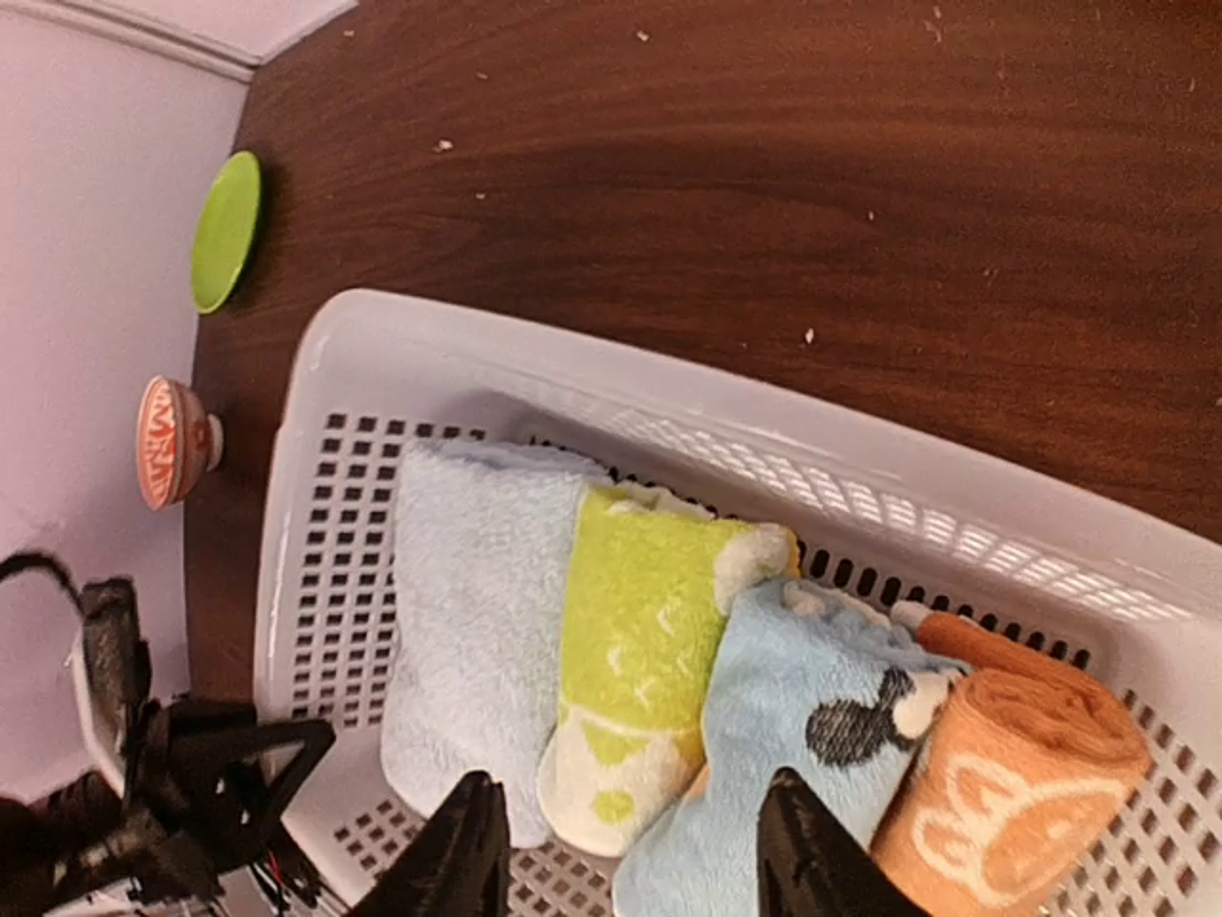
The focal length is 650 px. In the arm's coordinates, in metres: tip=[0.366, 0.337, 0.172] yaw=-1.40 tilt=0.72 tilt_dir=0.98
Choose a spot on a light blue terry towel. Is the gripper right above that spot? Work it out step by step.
Light blue terry towel: pixel (825, 692)
Going straight down, the gripper lands at: (792, 675)
Gap right in the picture ≈ 0.010 m
Gap up in the picture ≈ -0.003 m
Picture right, in the arm's axes = (cos(yaw), sin(yaw)) = (cos(-1.40), sin(-1.40)) = (0.170, -0.985)
Picture up, in the arm's axes = (-sin(yaw), cos(yaw)) = (0.985, 0.170)
Move = gap right × picture right + gap up × picture up = 0.010 × (0.170, -0.985) + (-0.003) × (0.985, 0.170) = (-0.001, -0.010) m
Target = tip + move = (0.366, 0.337) + (-0.001, -0.010) = (0.365, 0.327) m
Length of the move = √((-0.001)² + (-0.010)²) = 0.010 m
Lined up (within 0.02 m)? 0.010 < 0.02, so yes
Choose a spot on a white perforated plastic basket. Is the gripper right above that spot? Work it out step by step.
White perforated plastic basket: pixel (875, 482)
Going straight down, the gripper lands at: (792, 675)
Gap right in the picture ≈ 0.025 m
Gap up in the picture ≈ 0.050 m
Picture right, in the arm's axes = (cos(yaw), sin(yaw)) = (cos(-1.40), sin(-1.40)) = (0.170, -0.985)
Picture up, in the arm's axes = (-sin(yaw), cos(yaw)) = (0.985, 0.170)
Move = gap right × picture right + gap up × picture up = 0.025 × (0.170, -0.985) + 0.050 × (0.985, 0.170) = (0.054, -0.016) m
Target = tip + move = (0.366, 0.337) + (0.054, -0.016) = (0.420, 0.321) m
Length of the move = √(0.054² + (-0.016)²) = 0.056 m
Lined up (within 0.02 m)? 0.056 ≥ 0.02, so no
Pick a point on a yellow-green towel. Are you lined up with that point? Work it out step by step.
Yellow-green towel: pixel (659, 574)
Going straight down, the gripper lands at: (792, 675)
Gap right in the picture ≈ -0.048 m
Gap up in the picture ≈ 0.024 m
Picture right, in the arm's axes = (cos(yaw), sin(yaw)) = (cos(-1.40), sin(-1.40)) = (0.170, -0.985)
Picture up, in the arm's axes = (-sin(yaw), cos(yaw)) = (0.985, 0.170)
Move = gap right × picture right + gap up × picture up = -0.048 × (0.170, -0.985) + 0.024 × (0.985, 0.170) = (0.015, 0.051) m
Target = tip + move = (0.366, 0.337) + (0.015, 0.051) = (0.381, 0.388) m
Length of the move = √(0.015² + 0.051²) = 0.053 m
Lined up (within 0.02 m)? 0.053 ≥ 0.02, so no
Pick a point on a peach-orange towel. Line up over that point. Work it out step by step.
Peach-orange towel: pixel (1033, 759)
Going straight down, the gripper lands at: (792, 675)
Gap right in the picture ≈ 0.065 m
Gap up in the picture ≈ -0.022 m
Picture right, in the arm's axes = (cos(yaw), sin(yaw)) = (cos(-1.40), sin(-1.40)) = (0.170, -0.985)
Picture up, in the arm's axes = (-sin(yaw), cos(yaw)) = (0.985, 0.170)
Move = gap right × picture right + gap up × picture up = 0.065 × (0.170, -0.985) + (-0.022) × (0.985, 0.170) = (-0.011, -0.068) m
Target = tip + move = (0.366, 0.337) + (-0.011, -0.068) = (0.355, 0.269) m
Length of the move = √((-0.011)² + (-0.068)²) = 0.069 m
Lined up to begin with (within 0.02 m)? 0.069 ≥ 0.02, so no
